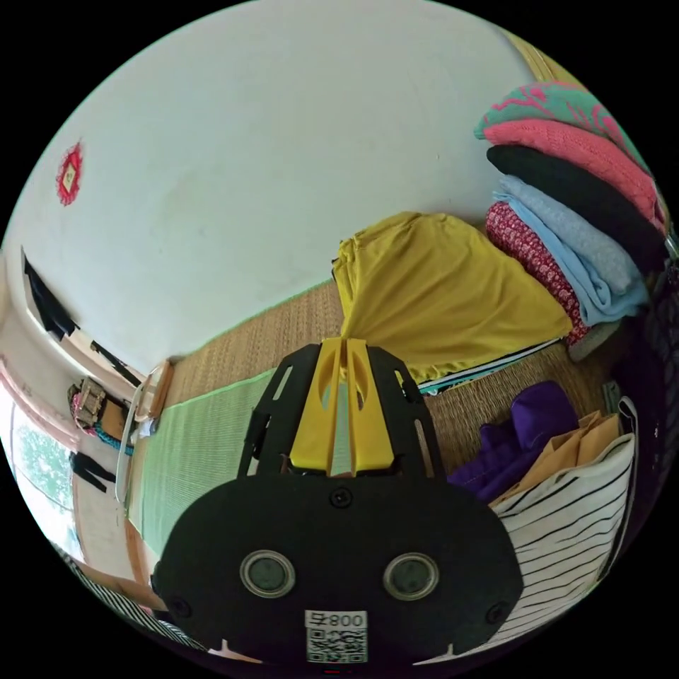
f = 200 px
**Camera-wise, the surface at column 413, row 201 or the surface at column 375, row 230, which is closer?**
The surface at column 375, row 230

**Which sits in front relative to the camera, the surface at column 500, row 399 or the surface at column 465, row 213?**
The surface at column 500, row 399

**Say the depth of the surface at column 282, row 344. Give it in mm.**
About 525 mm

**From the camera, how far is the surface at column 199, row 192? Give it in mm.**
About 340 mm

**please estimate depth for the surface at column 196, row 238
Give it in mm.**
About 439 mm

